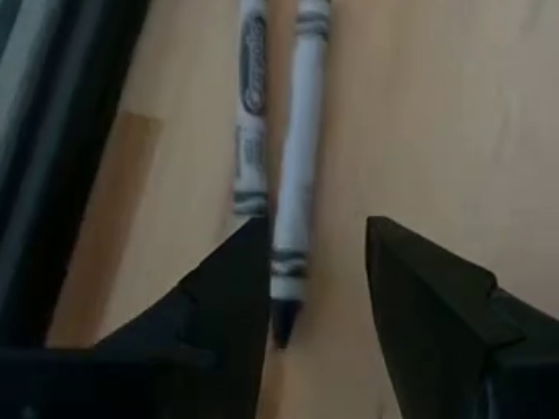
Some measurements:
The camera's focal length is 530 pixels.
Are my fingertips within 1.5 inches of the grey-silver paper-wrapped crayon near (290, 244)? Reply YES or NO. YES
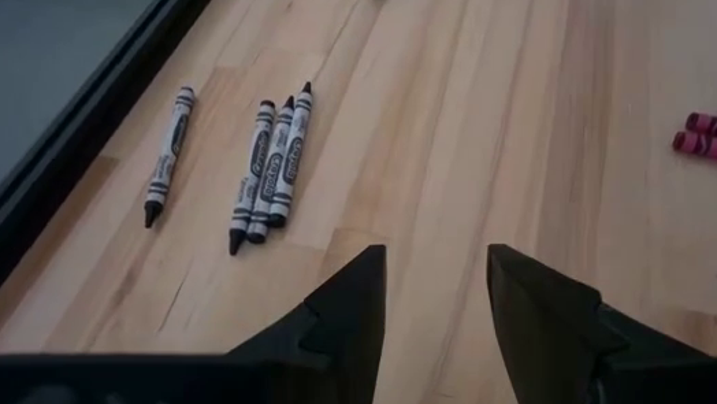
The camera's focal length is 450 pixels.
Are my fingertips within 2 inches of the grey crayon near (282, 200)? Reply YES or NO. NO
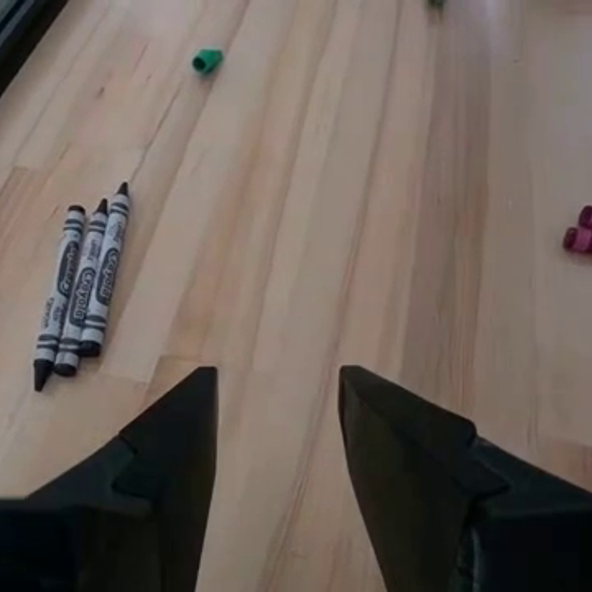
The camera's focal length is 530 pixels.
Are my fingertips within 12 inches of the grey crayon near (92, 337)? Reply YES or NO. YES
